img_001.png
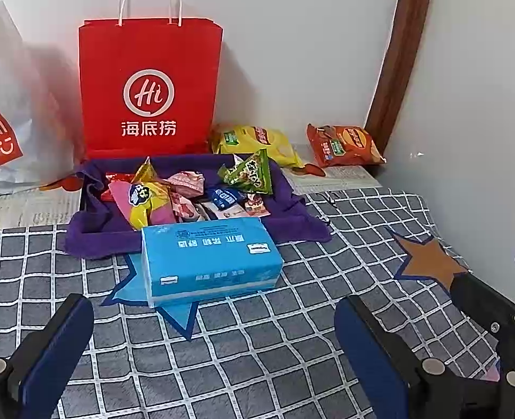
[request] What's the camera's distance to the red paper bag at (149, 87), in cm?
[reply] approximately 49.1 cm
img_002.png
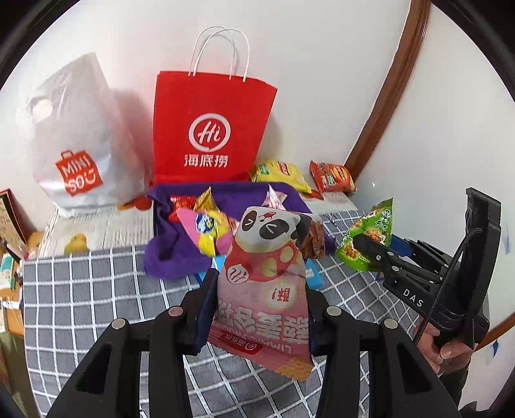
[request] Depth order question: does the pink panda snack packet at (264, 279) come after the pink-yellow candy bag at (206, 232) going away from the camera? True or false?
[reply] false
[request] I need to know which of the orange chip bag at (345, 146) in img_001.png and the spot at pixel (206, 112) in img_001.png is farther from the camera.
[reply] the orange chip bag at (345, 146) in img_001.png
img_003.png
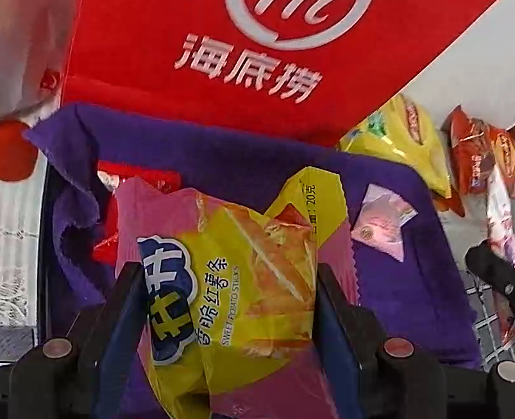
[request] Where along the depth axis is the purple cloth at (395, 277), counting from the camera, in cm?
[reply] approximately 32.9 cm
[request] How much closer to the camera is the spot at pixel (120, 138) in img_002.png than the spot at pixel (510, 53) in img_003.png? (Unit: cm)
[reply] 13.2 cm
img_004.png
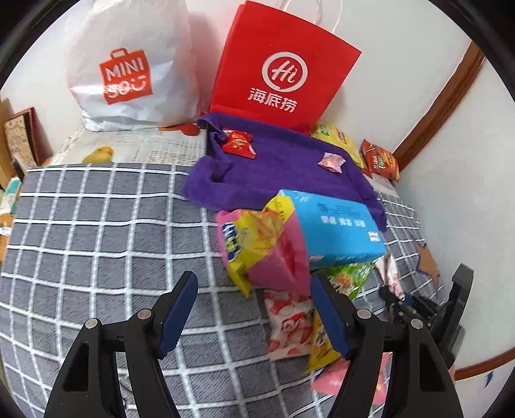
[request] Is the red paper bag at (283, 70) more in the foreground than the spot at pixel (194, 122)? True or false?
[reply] true
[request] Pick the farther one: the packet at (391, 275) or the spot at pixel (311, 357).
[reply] the packet at (391, 275)
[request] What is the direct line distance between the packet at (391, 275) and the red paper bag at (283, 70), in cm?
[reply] approximately 39.6 cm
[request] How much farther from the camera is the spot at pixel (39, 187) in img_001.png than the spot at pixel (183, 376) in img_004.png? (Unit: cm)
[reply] 36.4 cm
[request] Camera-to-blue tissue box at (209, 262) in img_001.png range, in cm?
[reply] approximately 35.7 cm
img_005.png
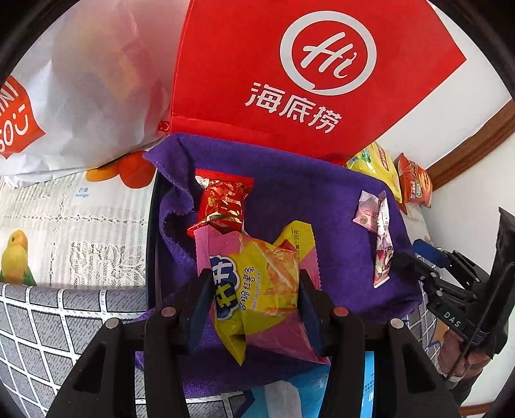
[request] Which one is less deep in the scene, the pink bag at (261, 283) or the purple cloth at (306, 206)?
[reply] the pink bag
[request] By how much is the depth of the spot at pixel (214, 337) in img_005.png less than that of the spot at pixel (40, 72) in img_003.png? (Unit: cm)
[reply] 10.3 cm
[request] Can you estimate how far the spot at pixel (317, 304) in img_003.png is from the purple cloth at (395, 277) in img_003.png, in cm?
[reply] approximately 25.0 cm
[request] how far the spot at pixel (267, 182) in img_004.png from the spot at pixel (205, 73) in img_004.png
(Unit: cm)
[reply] approximately 29.4 cm
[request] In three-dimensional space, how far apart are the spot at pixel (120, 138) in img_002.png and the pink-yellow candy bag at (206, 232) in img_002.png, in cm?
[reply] approximately 24.3 cm
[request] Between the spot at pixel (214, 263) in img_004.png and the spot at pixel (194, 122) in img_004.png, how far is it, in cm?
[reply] approximately 30.2 cm
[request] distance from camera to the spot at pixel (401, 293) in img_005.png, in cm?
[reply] approximately 22.1 cm
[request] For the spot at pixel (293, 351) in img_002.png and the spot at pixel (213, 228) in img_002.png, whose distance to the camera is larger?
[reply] the spot at pixel (213, 228) in img_002.png
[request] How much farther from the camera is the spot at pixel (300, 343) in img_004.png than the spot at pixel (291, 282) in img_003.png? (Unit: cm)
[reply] 6.6 cm
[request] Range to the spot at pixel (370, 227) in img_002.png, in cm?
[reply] approximately 18.1 cm
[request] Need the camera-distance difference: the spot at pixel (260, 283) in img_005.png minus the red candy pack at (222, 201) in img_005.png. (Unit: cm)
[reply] approximately -6.2 cm
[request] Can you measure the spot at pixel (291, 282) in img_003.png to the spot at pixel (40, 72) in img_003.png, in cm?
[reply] approximately 23.6 cm
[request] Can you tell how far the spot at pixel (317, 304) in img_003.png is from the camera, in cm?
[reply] approximately 10.4 cm
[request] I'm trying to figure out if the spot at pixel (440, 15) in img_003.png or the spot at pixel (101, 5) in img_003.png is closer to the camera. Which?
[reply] the spot at pixel (101, 5) in img_003.png
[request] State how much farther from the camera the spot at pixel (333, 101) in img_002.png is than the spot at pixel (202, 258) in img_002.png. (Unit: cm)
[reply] approximately 20.2 cm
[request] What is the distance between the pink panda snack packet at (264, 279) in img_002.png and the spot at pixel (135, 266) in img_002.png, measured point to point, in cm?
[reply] approximately 28.0 cm
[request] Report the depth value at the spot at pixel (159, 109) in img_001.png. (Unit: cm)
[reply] approximately 52.0 cm
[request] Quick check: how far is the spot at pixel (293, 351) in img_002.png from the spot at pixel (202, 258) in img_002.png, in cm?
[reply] approximately 23.9 cm
